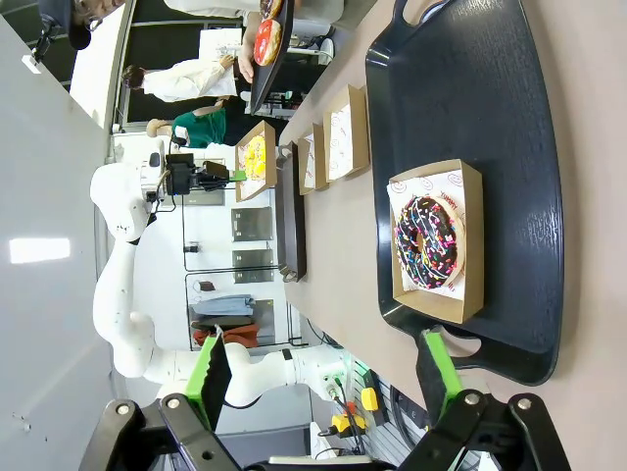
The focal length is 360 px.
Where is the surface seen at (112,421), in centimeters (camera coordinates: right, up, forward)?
(-6.3, -5.5, 8.7)

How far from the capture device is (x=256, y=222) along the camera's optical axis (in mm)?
4250

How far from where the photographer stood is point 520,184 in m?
0.26

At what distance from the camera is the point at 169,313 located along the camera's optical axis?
3961 mm

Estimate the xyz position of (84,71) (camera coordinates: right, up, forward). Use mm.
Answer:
(-2759, 2036, 3212)

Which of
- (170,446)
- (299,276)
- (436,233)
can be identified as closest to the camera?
(170,446)

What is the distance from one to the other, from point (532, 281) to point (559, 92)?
0.489 ft

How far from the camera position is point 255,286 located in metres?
4.23

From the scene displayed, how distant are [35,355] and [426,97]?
111.34 inches

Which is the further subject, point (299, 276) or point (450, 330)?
point (299, 276)

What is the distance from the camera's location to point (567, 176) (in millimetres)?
213

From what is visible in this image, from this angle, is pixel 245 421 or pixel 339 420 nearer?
pixel 339 420

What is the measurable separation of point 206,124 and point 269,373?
7.294 ft

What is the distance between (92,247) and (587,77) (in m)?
4.07

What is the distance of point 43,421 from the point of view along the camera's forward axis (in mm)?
1779

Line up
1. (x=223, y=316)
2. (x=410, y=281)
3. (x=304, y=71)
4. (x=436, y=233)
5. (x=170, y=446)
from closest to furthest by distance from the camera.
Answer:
(x=170, y=446)
(x=436, y=233)
(x=410, y=281)
(x=304, y=71)
(x=223, y=316)

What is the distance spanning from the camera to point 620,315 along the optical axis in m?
0.17

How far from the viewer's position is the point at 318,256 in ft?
2.69

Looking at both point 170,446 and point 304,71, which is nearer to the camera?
point 170,446

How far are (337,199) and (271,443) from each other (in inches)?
182.95

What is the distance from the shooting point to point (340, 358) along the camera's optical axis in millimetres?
1060

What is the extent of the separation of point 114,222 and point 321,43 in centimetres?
315.3

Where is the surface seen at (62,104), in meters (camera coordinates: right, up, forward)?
(-2.281, 1.238, 2.415)
